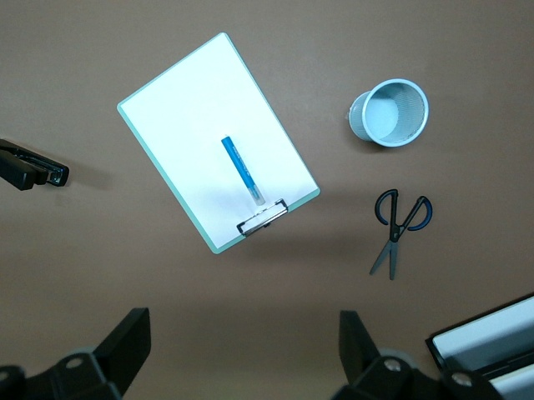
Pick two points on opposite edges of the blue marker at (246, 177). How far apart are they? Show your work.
Actual size: about 13.0 cm
Endpoints: (224, 137), (261, 204)
Size in the image = sqrt((261 - 224)^2 + (204 - 137)^2) = 77 px
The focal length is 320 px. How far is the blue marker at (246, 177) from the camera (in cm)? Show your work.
Depth = focal length * actual size / size in the image = 320 * 13.0 / 77 = 54.0 cm
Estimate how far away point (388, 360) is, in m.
0.11
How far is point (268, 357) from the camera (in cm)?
62.0
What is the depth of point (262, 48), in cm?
51.9
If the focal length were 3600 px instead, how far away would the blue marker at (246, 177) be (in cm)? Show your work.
Depth = focal length * actual size / size in the image = 3600 * 13.0 / 77 = 607.8 cm
